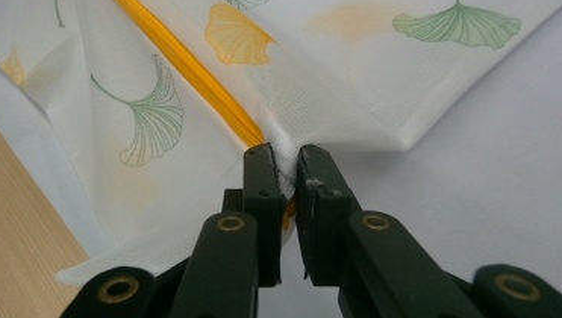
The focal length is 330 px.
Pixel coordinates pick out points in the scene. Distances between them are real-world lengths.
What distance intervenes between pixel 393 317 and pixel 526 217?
115 millimetres

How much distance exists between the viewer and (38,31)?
0.234 m

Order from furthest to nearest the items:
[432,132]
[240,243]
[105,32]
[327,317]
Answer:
[105,32] → [432,132] → [327,317] → [240,243]

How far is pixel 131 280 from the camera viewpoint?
2.23 inches

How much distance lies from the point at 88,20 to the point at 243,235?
20.1cm

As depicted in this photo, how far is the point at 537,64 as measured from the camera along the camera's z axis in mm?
157

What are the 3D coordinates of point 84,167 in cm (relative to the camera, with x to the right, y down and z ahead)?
(-11.4, 0.5, 18.4)

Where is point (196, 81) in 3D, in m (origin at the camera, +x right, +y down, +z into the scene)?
(-0.041, -0.037, 0.156)

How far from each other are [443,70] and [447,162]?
0.158 ft

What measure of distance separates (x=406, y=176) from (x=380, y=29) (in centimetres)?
8.4

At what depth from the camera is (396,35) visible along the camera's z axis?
177 millimetres

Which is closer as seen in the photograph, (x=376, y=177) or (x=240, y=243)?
(x=240, y=243)

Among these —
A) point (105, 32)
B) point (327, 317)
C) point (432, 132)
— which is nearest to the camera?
point (327, 317)

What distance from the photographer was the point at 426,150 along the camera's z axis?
15.1 cm

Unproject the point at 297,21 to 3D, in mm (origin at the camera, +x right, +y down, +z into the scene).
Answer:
(10, -80, 193)

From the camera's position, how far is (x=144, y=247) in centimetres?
15.6

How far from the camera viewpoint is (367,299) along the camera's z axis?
64mm

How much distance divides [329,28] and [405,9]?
41 mm

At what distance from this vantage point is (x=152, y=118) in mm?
177

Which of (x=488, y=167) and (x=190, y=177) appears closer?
(x=488, y=167)

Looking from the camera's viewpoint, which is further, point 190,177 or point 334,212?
point 190,177

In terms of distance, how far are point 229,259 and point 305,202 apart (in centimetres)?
3.2

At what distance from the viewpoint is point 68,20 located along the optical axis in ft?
0.732
